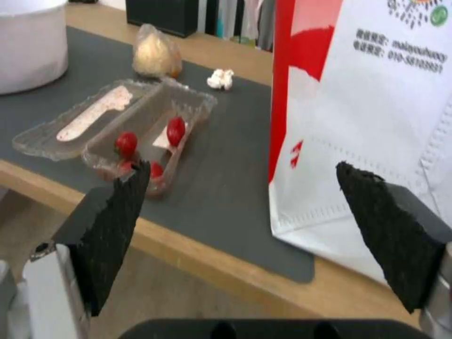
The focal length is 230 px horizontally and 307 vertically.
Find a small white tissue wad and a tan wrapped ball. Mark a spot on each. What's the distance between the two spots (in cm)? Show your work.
Small white tissue wad: at (220, 78), depth ~ 48.8 cm
Tan wrapped ball: at (155, 54), depth ~ 45.4 cm
Difference in the image plane ~ 13.1 cm
Depth difference = 48.8 - 45.4 = 3.4 cm
Distance = sqrt(difference in the image plane**2 + depth difference**2) = sqrt(13.1**2 + 3.4**2) = 13.5 cm
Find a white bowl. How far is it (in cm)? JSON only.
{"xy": [30, 43], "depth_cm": 34.1}
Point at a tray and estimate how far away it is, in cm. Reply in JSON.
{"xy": [141, 127], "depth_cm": 33.5}
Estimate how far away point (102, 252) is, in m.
0.079
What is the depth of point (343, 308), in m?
0.220
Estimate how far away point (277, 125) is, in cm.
25.0
